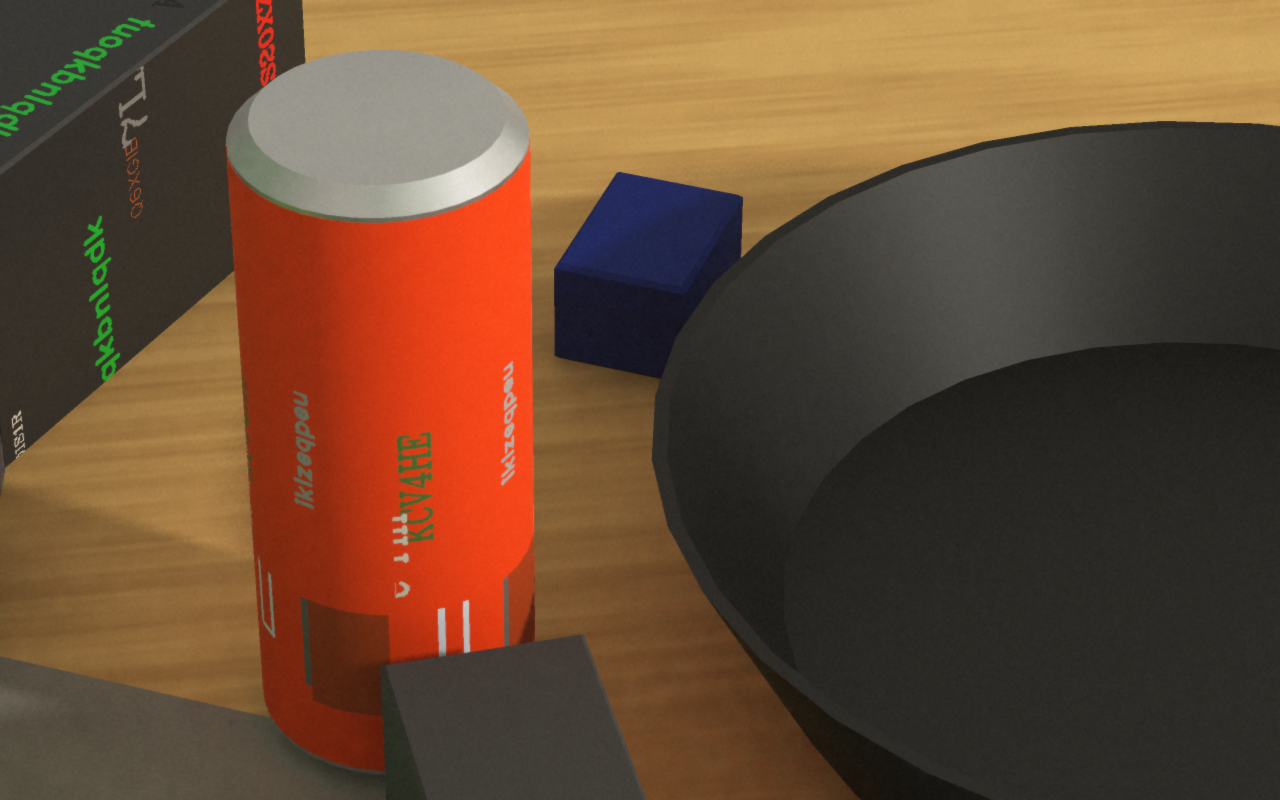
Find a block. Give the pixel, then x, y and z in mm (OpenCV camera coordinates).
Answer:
(641, 271), at (0, -28, 784)

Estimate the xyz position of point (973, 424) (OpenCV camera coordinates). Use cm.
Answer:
(7.2, 0.5, 77.5)

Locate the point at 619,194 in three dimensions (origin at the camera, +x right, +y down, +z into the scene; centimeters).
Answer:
(-0.5, -4.6, 80.8)

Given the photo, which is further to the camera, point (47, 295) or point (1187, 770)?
point (47, 295)

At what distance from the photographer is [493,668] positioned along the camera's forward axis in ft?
2.118

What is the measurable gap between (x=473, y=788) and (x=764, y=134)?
296 mm

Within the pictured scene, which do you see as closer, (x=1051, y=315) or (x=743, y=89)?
(x=1051, y=315)

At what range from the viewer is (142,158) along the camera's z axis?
777mm

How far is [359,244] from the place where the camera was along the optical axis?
0.611 m

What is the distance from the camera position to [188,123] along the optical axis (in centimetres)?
79.0

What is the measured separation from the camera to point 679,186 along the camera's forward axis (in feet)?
2.662

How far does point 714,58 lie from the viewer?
35.71 inches

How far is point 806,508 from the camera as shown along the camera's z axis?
0.750m

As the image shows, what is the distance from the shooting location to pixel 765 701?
708 mm

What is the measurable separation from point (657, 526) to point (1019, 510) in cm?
7.6

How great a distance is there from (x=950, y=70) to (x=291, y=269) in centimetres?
32.2

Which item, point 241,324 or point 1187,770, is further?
point 1187,770

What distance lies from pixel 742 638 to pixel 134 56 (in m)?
0.207
